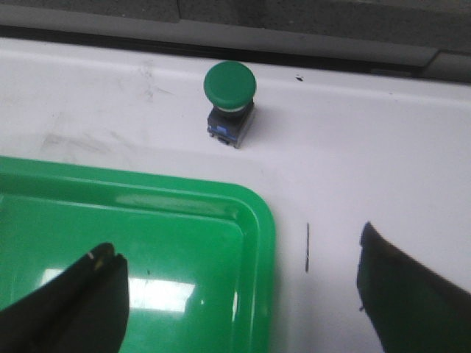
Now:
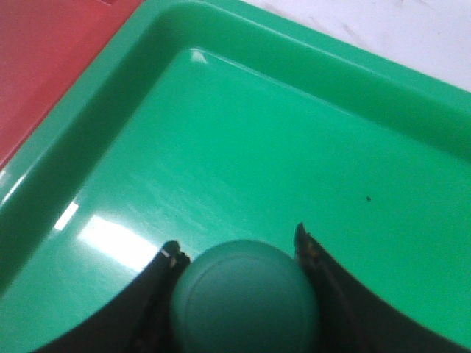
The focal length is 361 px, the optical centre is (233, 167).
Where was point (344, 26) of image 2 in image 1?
[112, 133]
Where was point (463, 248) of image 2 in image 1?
[220, 281]
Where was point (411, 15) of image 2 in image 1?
[161, 107]
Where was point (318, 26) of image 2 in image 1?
[92, 140]
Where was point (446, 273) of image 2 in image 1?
[211, 304]
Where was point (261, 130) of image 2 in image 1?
[64, 245]
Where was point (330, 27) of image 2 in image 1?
[102, 138]
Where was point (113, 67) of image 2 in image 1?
out of view
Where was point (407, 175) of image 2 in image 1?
[176, 241]
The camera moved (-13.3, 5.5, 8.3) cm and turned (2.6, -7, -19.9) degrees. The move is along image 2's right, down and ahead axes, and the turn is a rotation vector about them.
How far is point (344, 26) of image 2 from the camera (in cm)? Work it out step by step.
Same point in image 1: (112, 133)
Lens distortion: small
Corrected for the turn = (112, 133) rotated by (-2.6, 7, 19.9) degrees = (174, 120)
Disparity in x = 174 - 344 = -170 px
Pixels from centre = 174 - 233 = -59 px
Depth = (focal length · move right - pixels from centre · move ahead) / disparity = (361 · (-13.3) - (-59) · 8.3) / (-170) = (-4801.3 - (-489.7)) / (-170) = -4311.6 / (-170) = 25.4 cm
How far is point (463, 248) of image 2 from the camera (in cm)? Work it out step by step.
Same point in image 1: (220, 281)
Lens distortion: small
Corrected for the turn = (220, 281) rotated by (-2.6, 7, 19.9) degrees = (222, 295)
Disparity in x = 222 - 463 = -241 px
Pixels from centre = 222 - 233 = -11 px
Depth = (focal length · move right - pixels from centre · move ahead) / disparity = (361 · (-13.3) - (-11) · 8.3) / (-241) = (-4801.3 - (-91.3)) / (-241) = -4710 / (-241) = 19.5 cm
